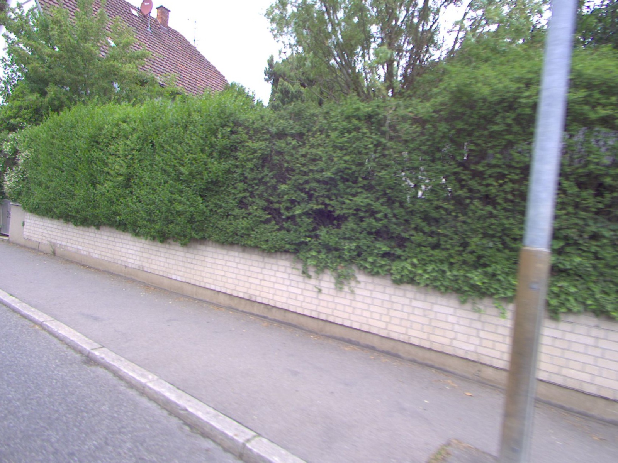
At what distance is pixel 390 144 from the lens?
4.38m

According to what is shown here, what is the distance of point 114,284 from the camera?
6821 mm

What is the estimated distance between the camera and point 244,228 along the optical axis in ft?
18.4

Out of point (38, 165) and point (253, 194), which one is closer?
point (253, 194)

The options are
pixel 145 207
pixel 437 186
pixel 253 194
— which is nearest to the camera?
pixel 437 186

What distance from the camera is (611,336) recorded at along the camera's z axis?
3306mm

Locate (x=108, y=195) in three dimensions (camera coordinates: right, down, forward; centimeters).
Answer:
(-384, -66, 742)

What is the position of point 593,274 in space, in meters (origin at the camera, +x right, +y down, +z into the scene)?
(2.57, 0.38, 3.37)

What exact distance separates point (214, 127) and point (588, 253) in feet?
16.2

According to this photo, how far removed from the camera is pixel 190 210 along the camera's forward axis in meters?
6.07

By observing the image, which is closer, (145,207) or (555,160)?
(555,160)

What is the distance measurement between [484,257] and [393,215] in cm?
106

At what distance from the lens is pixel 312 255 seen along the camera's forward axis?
5086 mm

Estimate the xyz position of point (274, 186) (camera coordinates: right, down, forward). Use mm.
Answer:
(-500, -613, 5509)

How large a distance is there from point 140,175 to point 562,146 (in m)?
6.50

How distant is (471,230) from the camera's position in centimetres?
392

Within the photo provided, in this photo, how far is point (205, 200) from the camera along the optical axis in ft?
19.9

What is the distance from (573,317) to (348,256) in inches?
95.8

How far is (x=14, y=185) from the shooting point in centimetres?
1018

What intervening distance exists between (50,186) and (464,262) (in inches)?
350

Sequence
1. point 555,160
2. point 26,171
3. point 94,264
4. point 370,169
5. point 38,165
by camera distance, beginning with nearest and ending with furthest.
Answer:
1. point 555,160
2. point 370,169
3. point 94,264
4. point 38,165
5. point 26,171

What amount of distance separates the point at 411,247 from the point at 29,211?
10.4 metres

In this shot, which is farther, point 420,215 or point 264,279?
point 264,279
